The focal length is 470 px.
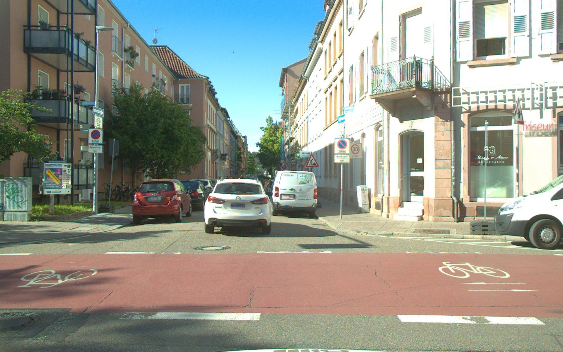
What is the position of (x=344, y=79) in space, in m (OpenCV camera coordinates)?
(3.30, -5.04, 26.62)

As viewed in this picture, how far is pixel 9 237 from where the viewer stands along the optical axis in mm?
12315

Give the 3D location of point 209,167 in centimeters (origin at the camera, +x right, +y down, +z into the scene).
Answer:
(-1026, -77, 6366)

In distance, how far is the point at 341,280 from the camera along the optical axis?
265 inches

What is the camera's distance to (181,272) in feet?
24.0

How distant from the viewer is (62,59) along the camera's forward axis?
70.2 feet

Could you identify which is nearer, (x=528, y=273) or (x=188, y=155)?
(x=528, y=273)

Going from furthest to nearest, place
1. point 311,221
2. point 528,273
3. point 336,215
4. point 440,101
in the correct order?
point 336,215
point 311,221
point 440,101
point 528,273

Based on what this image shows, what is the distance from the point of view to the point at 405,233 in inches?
527

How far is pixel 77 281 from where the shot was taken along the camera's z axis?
664 cm

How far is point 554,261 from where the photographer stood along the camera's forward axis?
8.30 m

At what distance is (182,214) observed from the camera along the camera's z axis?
16.9 m

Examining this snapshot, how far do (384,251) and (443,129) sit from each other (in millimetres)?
7717

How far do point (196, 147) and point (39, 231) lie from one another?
2085 centimetres

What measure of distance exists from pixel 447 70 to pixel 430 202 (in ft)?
14.0

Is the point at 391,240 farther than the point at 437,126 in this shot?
No

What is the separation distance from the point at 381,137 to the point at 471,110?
15.1 ft

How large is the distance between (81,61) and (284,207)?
1156 cm

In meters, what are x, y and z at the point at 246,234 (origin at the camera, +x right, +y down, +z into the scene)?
(-1.06, 1.55, 12.61)

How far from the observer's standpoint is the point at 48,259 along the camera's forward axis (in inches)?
339

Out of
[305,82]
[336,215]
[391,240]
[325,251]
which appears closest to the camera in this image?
[325,251]

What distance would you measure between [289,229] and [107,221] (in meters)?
6.63

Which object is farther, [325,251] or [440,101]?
[440,101]
